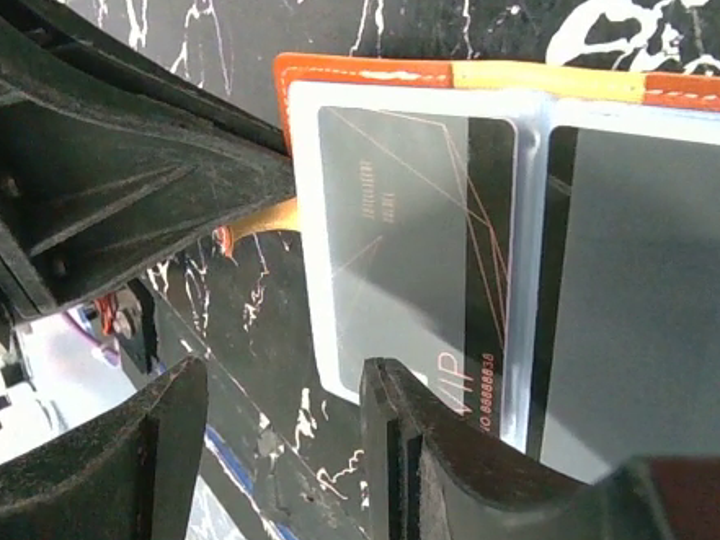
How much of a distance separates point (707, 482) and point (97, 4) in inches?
12.70

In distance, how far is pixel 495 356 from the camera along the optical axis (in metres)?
0.153

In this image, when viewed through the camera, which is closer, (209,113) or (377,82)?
(377,82)

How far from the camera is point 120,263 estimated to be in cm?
17.8

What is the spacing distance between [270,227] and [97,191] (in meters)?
0.063

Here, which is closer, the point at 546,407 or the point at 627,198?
the point at 627,198

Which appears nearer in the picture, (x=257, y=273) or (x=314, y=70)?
(x=314, y=70)

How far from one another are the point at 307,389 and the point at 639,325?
155mm

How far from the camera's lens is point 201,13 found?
0.228m

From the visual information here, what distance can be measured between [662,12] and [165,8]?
191 millimetres

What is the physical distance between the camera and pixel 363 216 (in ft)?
0.543

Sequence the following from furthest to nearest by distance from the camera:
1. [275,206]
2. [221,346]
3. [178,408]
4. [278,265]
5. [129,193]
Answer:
1. [221,346]
2. [278,265]
3. [275,206]
4. [129,193]
5. [178,408]

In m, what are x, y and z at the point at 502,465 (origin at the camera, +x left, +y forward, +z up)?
(-0.018, 0.082, -0.025)

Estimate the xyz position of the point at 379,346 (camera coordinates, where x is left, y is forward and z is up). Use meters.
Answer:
(-0.005, 0.179, -0.021)

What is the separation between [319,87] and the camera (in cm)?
16.0

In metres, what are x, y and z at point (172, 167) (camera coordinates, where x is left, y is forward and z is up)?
(0.050, 0.170, 0.027)

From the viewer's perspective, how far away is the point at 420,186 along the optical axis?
0.493ft

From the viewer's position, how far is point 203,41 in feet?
0.763

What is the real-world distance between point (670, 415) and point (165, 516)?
97 millimetres

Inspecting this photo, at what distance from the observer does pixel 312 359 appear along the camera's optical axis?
24.6cm

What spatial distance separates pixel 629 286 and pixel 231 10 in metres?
0.157

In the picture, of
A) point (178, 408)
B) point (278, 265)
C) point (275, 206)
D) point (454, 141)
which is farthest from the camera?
point (278, 265)

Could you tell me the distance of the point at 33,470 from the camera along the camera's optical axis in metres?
0.076
